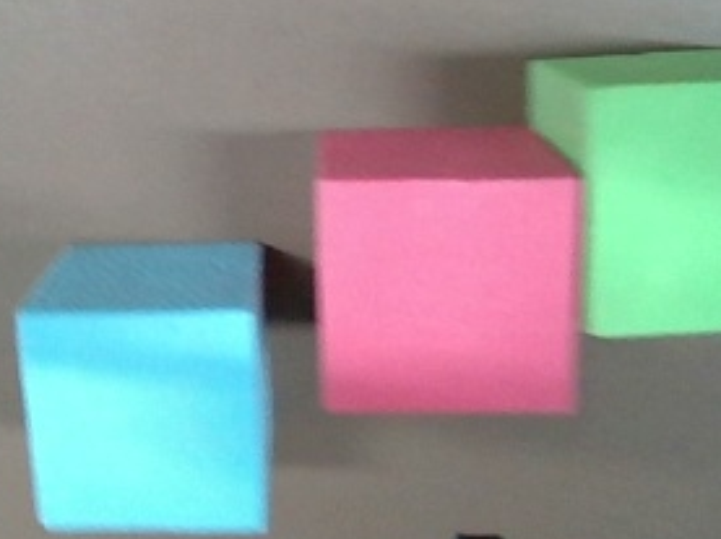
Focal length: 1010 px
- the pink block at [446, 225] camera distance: 9.3 inches.
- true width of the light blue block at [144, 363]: 2.4 inches.
